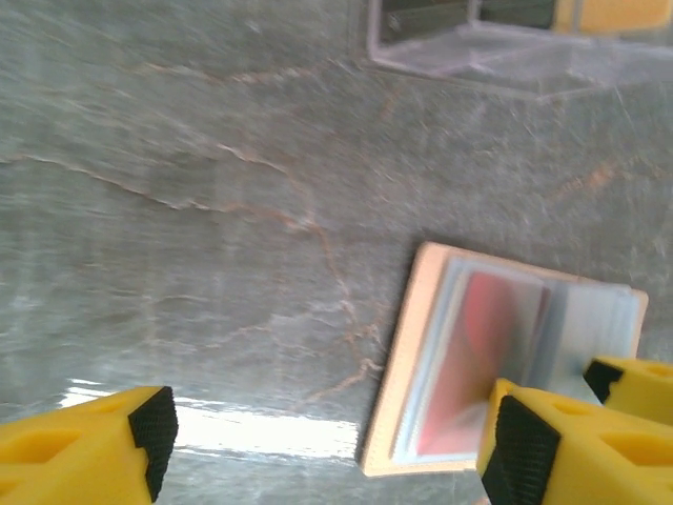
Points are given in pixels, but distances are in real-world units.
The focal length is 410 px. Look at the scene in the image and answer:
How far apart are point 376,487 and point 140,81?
0.187m

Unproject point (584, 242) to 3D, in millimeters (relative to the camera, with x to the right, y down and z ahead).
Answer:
(129, -6, 210)

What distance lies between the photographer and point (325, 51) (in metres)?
0.149

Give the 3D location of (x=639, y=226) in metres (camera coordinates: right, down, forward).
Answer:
(0.169, -0.015, 0.224)

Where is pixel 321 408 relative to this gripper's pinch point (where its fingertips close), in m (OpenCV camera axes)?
(-0.005, 0.029, 0.076)

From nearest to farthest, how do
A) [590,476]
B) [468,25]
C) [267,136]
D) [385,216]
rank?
[590,476] → [468,25] → [267,136] → [385,216]

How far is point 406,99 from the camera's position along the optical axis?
0.535ft

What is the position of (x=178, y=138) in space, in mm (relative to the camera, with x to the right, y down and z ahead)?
(-50, -38, 135)

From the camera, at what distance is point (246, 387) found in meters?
0.156

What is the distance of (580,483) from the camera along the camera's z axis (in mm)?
65

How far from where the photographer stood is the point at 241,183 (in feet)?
0.475

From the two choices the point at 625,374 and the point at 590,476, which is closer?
the point at 590,476

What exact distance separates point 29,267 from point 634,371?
248 mm

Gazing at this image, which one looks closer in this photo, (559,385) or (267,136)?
(267,136)

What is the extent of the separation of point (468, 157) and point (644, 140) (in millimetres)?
114

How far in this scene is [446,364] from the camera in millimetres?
181

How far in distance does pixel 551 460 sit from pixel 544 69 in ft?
0.472

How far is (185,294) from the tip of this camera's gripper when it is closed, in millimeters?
75

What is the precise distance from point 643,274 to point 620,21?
0.157 m

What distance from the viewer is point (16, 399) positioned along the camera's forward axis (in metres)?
0.129

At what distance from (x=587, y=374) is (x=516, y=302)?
0.064 m

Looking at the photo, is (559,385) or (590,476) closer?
(590,476)

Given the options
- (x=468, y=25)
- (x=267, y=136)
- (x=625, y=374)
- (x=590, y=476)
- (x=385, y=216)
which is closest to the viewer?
(x=590, y=476)

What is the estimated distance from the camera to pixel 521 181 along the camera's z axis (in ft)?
0.622

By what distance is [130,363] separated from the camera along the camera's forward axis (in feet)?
0.460

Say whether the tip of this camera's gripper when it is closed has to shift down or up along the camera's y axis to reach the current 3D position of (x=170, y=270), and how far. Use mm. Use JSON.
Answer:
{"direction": "up", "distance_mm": 29}

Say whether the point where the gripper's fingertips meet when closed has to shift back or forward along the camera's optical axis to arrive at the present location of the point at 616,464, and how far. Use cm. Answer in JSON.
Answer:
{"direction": "back", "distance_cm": 3.4}
